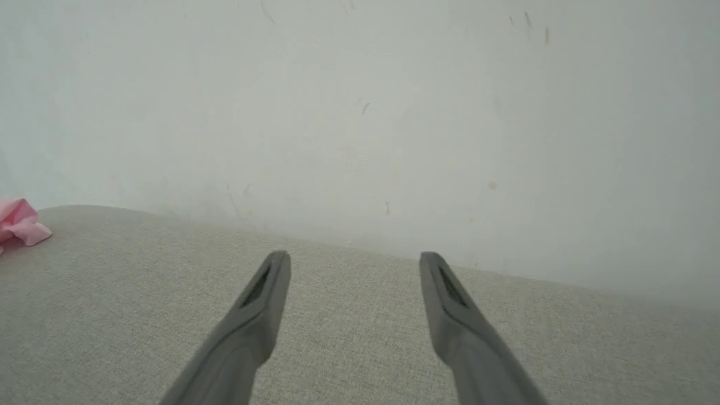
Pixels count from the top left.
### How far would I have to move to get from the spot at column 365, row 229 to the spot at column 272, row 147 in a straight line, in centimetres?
17.4 cm

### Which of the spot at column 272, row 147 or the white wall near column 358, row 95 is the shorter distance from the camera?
the white wall near column 358, row 95

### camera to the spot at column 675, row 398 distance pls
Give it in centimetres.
19.0 cm

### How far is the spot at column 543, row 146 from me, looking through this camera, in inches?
13.8 in

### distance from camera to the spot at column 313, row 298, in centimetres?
28.1 cm

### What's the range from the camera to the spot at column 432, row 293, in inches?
3.6 in

